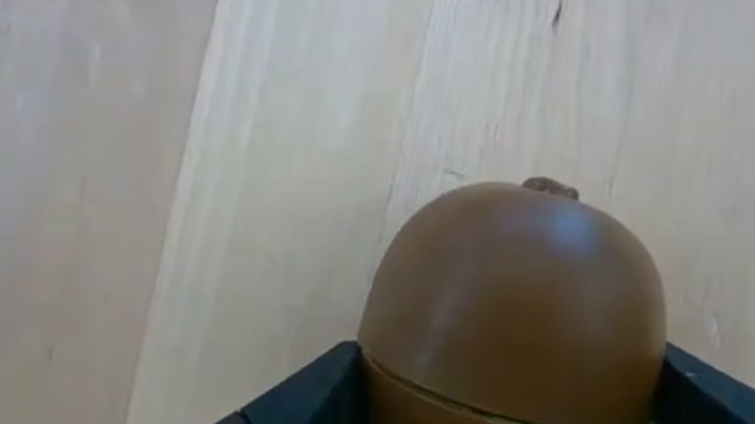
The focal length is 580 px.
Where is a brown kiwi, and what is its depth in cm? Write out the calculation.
Position in the image: (510, 383)
Edges: (367, 382), (659, 373)
Size in the image = sqrt((659 - 367)^2 + (382 - 373)^2) = 292 px
True size: about 4.7 cm
Distance from the camera = focal length * true size / size in the image = 580 * 4.7 / 292 = 9.3 cm
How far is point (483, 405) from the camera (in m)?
0.085
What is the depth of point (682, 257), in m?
0.123
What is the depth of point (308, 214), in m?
0.124
